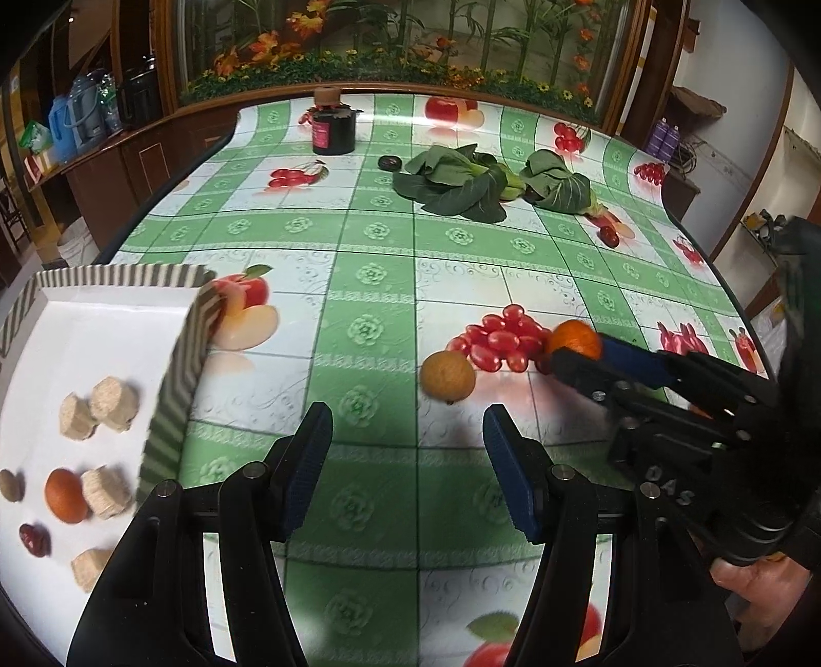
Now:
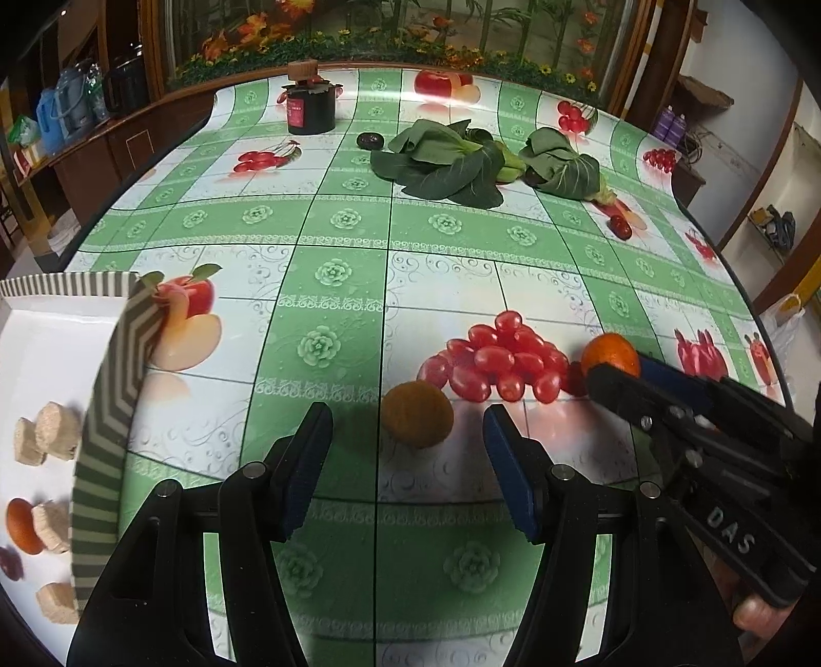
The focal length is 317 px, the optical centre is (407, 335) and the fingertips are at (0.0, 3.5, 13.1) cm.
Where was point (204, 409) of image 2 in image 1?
[268, 380]
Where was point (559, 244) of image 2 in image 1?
[554, 252]
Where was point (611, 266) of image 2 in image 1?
[600, 270]
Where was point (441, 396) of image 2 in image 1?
[464, 366]
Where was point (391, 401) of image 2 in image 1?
[426, 369]
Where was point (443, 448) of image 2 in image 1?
[467, 405]
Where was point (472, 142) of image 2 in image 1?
[479, 165]
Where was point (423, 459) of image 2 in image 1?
[452, 413]
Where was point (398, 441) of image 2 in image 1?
[432, 400]
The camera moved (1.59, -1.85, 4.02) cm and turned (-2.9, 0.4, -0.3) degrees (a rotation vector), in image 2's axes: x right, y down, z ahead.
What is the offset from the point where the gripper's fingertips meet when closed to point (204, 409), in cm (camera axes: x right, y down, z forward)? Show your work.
In image 1: (268, 380)
Lens distortion: too large to triangulate
Depth by eye ≈ 12.3 cm
Right of the camera ≈ -9.4 cm
Down from the camera ≈ 3.5 cm
Offset = (right, down, depth) − fingertips = (-9.4, 3.5, 12.3) − (0.0, 3.5, 13.1) = (-9.4, 0.0, -0.8) cm
Would closing now pinch that exact spot? no
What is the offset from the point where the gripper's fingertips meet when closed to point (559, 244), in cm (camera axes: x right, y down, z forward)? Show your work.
In image 1: (554, 252)
Lens distortion: too large to triangulate
Depth by eye ≈ 22.1 cm
Right of the camera ≈ 11.9 cm
Down from the camera ≈ -7.1 cm
Offset = (right, down, depth) − fingertips = (11.9, -7.1, 22.1) − (0.0, 3.5, 13.1) = (11.9, -10.6, 9.0) cm
Would closing now pinch that exact spot? no
